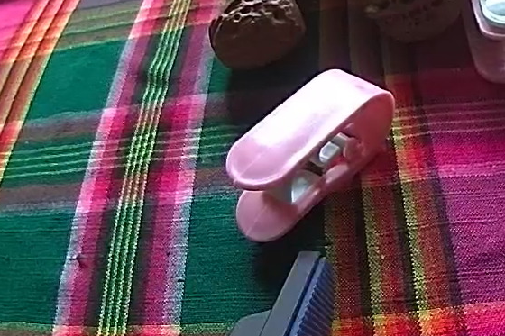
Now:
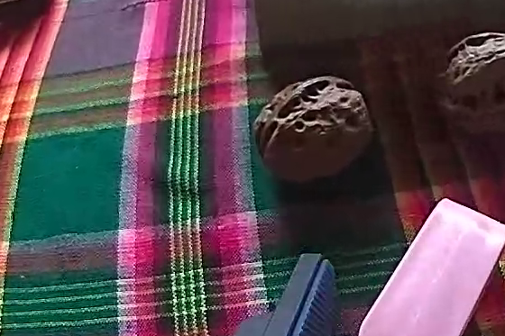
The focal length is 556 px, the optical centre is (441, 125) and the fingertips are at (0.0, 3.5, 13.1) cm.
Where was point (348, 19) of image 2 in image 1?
out of view
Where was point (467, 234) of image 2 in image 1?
[339, 89]
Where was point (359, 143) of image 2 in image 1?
[288, 36]
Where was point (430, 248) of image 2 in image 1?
[306, 96]
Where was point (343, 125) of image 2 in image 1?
[270, 17]
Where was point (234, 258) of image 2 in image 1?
[181, 126]
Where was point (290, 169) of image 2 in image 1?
[233, 56]
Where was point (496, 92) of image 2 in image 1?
out of view
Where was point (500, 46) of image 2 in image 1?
out of view
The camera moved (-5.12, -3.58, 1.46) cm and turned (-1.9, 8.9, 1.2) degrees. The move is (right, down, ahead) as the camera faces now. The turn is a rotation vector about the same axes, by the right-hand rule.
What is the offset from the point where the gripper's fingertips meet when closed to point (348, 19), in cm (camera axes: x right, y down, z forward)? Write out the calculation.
Same point in image 1: out of view, so can't triangulate
Depth by eye ≈ 16.9 cm
Right of the camera = (x - centre x) × depth / focal length = (348 - 441) × 16.9 / 556 = -2.8 cm
Down from the camera = (y - centre y) × depth / focal length = (19 - 125) × 16.9 / 556 = -3.2 cm
Offset = (right, down, depth) - fingertips = (-2.8, -3.2, 16.9) - (0.0, 3.5, 13.1) = (-2.8, -6.7, 3.8) cm
Would the fingertips close on that exact spot? no
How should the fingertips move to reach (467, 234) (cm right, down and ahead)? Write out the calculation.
Same point in image 1: (339, 89)
Lens distortion: small
With the camera's turn undone = (339, 89) rotated by (1.9, -8.9, -1.2) degrees = (245, 72)
Parallax in x = 245 - 467 = -222 px
Pixels from centre = 245 - 441 = -196 px
Depth = (focal length × move right - pixels from centre × move ahead) / parallax = (556 × (-5.12) - (-196) × 1.46) / (-222) = (-2846.72 - (-286.16)) / (-222) = -2560.56 / (-222) = 11.5 cm
Right of the camera = (x - centre x) × depth / focal length = (467 - 441) × 11.5 / 556 = 0.5 cm
Down from the camera = (y - centre y) × depth / focal length = (234 - 125) × 11.5 / 556 = 2.3 cm
Offset = (right, down, depth) - fingertips = (0.5, 2.3, 11.5) - (0.0, 3.5, 13.1) = (0.5, -1.2, -1.6) cm
Would the fingertips close on that exact spot? maybe
